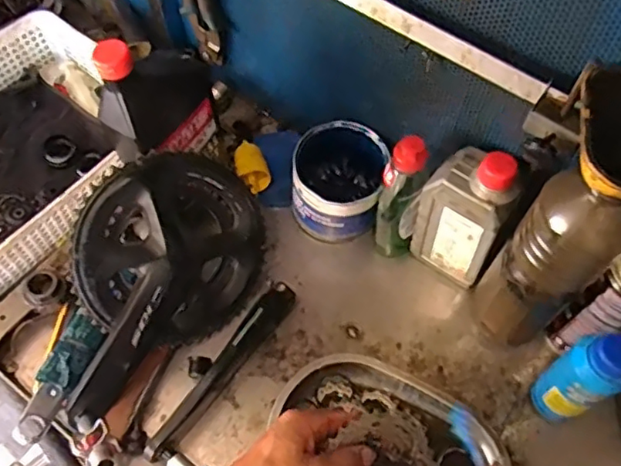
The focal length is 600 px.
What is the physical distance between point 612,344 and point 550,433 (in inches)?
8.03

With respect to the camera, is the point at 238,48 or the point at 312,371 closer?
the point at 312,371

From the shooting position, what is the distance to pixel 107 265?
0.55 m

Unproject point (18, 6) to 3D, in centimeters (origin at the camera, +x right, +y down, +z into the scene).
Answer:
(-39.0, -30.3, 79.7)

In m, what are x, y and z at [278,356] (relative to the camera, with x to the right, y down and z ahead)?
(-0.033, 0.127, 0.616)

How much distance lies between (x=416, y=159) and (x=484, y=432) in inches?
10.25

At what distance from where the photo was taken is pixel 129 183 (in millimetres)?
545

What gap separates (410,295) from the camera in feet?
2.14

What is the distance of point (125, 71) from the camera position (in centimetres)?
48.6

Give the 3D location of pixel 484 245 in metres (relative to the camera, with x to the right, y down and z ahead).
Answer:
(0.166, 0.012, 0.567)

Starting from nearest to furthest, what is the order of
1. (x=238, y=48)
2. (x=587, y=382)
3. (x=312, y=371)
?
(x=587, y=382) < (x=312, y=371) < (x=238, y=48)

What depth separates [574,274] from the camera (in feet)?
1.52

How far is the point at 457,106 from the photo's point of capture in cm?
54.7

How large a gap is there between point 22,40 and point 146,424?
500 millimetres

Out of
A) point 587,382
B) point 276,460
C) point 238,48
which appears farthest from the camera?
point 238,48

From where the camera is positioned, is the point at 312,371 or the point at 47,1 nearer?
the point at 312,371

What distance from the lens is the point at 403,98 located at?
0.58m

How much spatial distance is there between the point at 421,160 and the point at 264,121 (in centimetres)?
27.3

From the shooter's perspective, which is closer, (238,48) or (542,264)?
(542,264)

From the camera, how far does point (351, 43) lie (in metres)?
0.56

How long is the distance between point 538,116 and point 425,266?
10.18 inches

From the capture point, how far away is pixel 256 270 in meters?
0.64

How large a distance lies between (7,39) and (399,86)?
1.627 ft
